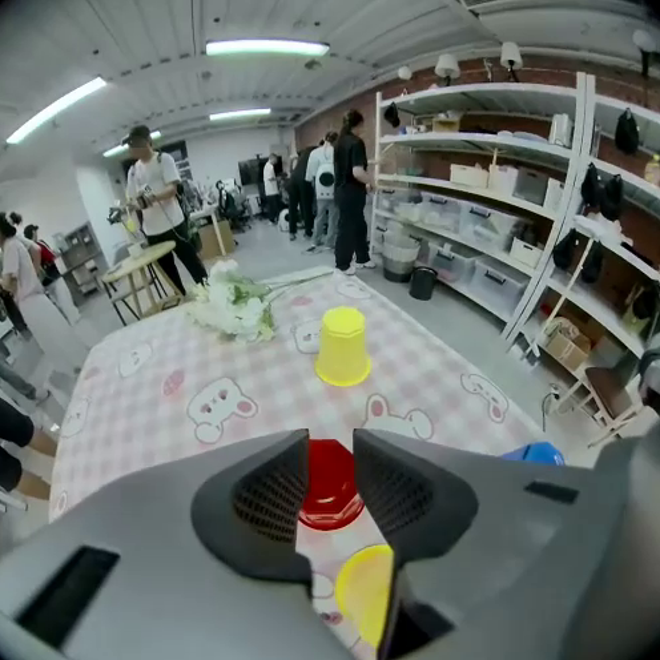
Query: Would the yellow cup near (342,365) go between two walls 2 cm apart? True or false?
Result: false
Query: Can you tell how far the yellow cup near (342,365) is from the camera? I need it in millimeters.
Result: The yellow cup near (342,365) has a depth from the camera of 225 mm.
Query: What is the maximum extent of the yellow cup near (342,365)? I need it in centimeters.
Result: The longest side of the yellow cup near (342,365) is approximately 9.4 cm.
